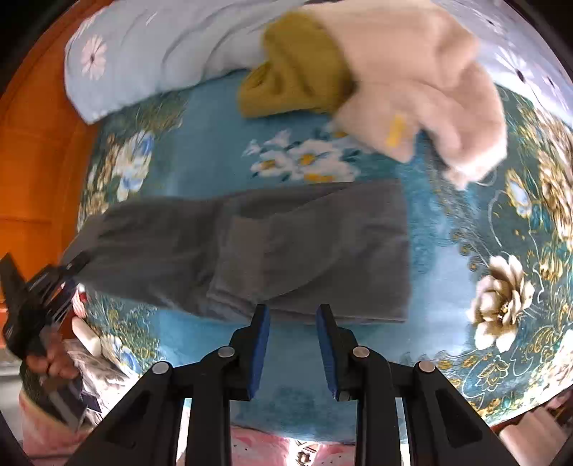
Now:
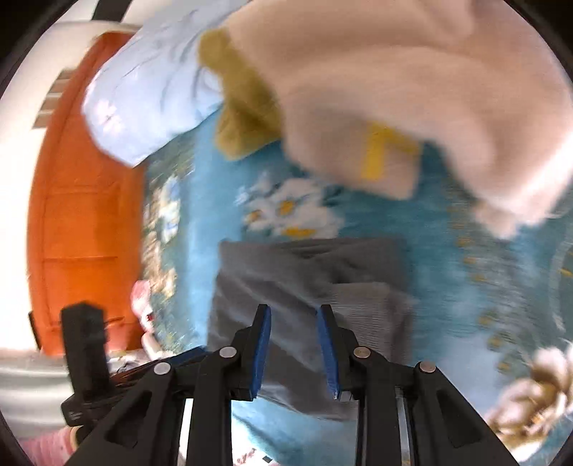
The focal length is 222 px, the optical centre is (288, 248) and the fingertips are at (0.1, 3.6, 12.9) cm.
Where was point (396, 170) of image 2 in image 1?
[404, 145]
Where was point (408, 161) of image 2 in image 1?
[410, 140]
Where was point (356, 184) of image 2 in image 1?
[380, 146]
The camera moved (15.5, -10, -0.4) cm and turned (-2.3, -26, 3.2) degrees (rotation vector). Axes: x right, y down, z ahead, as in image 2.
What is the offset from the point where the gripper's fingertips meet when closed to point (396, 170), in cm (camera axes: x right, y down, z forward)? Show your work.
Same point in image 1: (404, 145)
Lens distortion: too large to triangulate
Depth ≈ 15.4 cm
Right of the camera ≈ 8.7 cm
Down from the camera ≈ -6.2 cm
Offset = (right, down, depth) - fingertips = (8.7, -6.2, 15.4) - (0.1, 3.6, 12.9) = (8.6, -9.8, 2.5) cm
Between the fingers? no
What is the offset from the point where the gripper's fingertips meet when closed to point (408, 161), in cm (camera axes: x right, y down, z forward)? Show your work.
Same point in image 1: (410, 140)
Lens distortion: too large to triangulate
Depth ≈ 14.9 cm
Right of the camera ≈ 9.6 cm
Down from the camera ≈ -7.0 cm
Offset = (right, down, depth) - fingertips = (9.6, -7.0, 14.9) - (0.1, 3.6, 12.9) = (9.5, -10.6, 2.0) cm
Between the fingers? no
